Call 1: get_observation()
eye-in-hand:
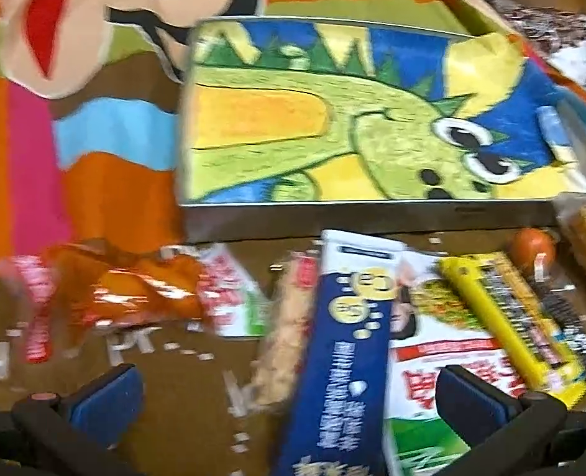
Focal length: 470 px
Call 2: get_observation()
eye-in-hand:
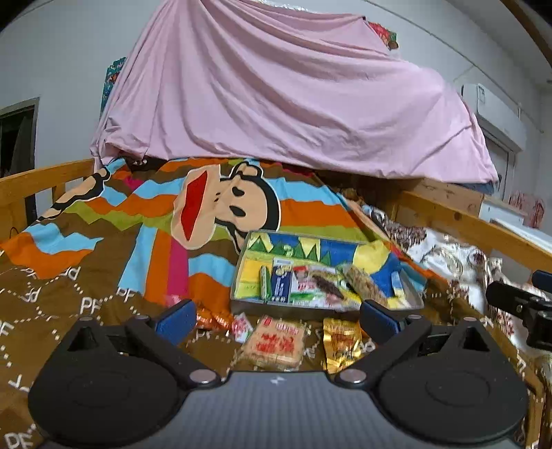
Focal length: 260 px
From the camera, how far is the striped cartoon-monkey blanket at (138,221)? 502 millimetres
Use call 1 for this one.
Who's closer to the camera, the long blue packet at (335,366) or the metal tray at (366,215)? the long blue packet
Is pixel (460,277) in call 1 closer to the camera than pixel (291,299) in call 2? yes
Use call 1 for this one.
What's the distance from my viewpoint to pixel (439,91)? 426 millimetres
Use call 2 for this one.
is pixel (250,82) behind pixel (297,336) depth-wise yes
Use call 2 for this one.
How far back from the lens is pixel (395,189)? 896 millimetres
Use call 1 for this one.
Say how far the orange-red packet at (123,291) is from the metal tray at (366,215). 152 millimetres
